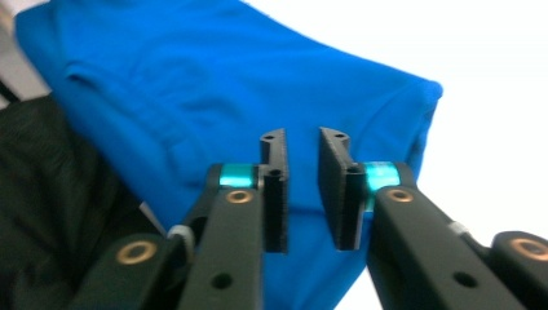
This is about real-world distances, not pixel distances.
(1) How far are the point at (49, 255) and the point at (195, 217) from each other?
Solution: 31 cm
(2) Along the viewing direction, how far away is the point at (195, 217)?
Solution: 7 cm
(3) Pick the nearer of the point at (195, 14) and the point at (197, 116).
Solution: The point at (197, 116)
